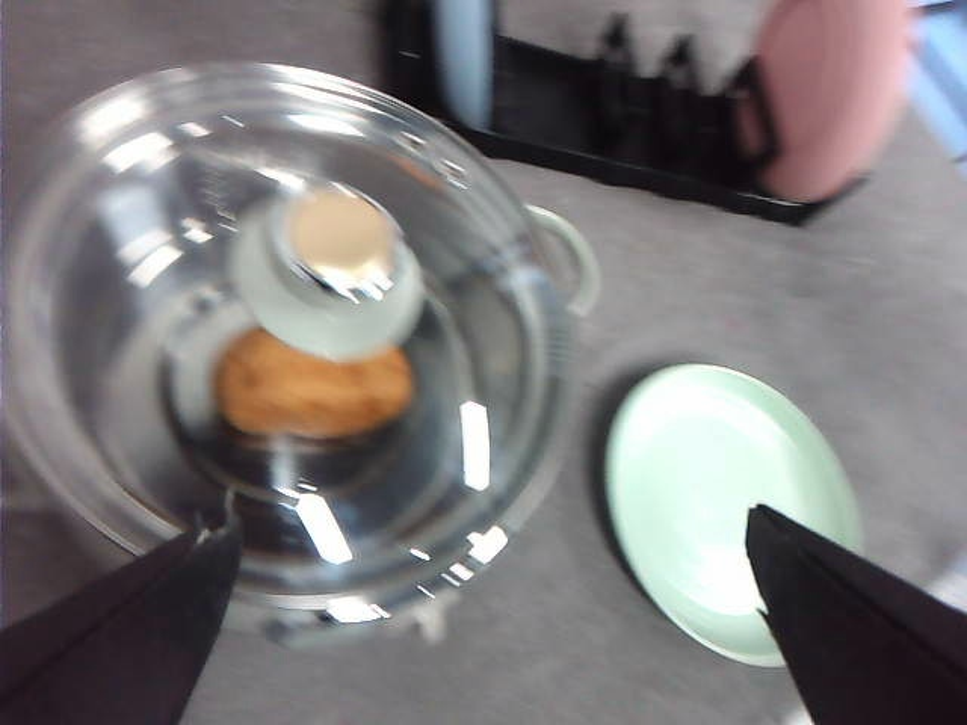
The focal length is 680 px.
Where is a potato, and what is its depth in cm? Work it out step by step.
Pixel: (313, 382)
Endpoints: (214, 377), (408, 403)
Size in pixels = √((408 − 214)² + (403 − 377)²) = 196 px
True size ≈ 9.3 cm
Distance from the camera = focal length × true size ÷ size in pixels = 680 × 9.3 ÷ 196 = 32.3 cm
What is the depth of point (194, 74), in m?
0.313
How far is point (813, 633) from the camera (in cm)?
9.5
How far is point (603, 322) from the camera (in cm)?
53.6
